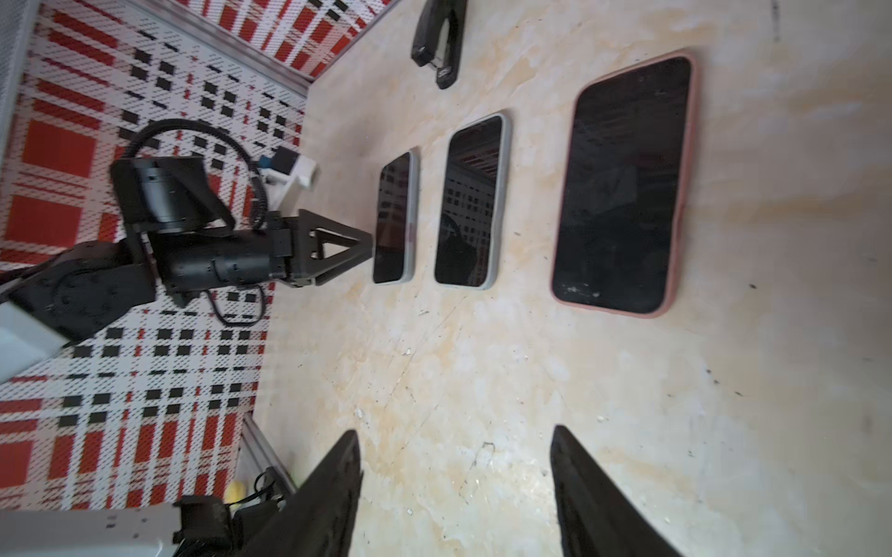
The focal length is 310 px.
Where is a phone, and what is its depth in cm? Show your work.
Location: (472, 210)
Endpoints: (463, 286), (482, 118)
Apparent span = √((482 − 463)² + (286 − 118)²) = 169 px
Physical span ≈ 14.9 cm
Depth = focal length × physical span ÷ apparent span = 310 × 14.9 ÷ 169 = 27.3 cm
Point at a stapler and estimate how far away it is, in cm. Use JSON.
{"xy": [438, 43], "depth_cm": 32.5}
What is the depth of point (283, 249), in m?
0.310
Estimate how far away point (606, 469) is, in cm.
19.2
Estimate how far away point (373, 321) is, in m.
0.395
